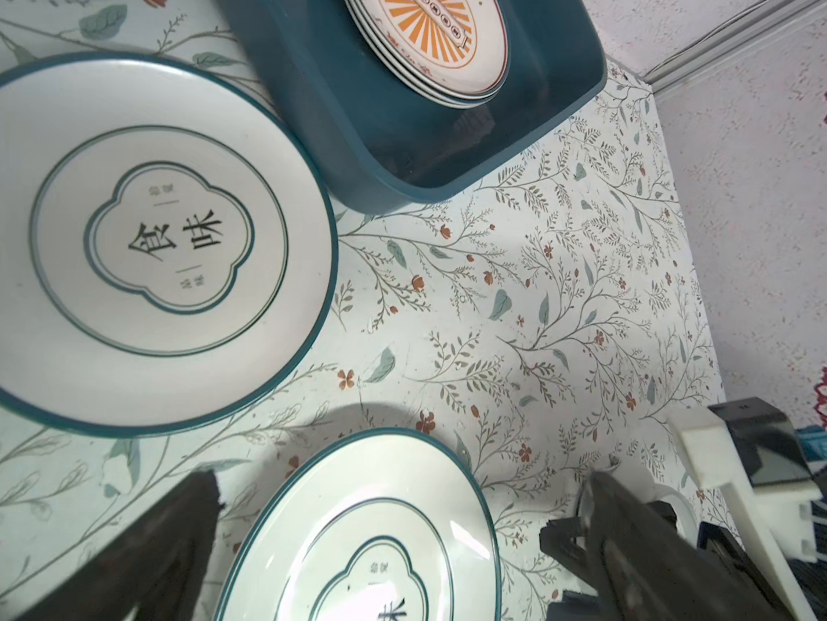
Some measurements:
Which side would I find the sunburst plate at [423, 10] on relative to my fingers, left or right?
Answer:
right
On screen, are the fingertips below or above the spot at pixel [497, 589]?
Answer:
above
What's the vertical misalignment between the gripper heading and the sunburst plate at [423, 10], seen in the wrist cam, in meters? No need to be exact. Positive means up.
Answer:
0.13
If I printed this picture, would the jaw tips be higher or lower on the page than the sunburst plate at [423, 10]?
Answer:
lower
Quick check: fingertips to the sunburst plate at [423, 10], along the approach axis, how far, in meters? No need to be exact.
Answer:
0.33
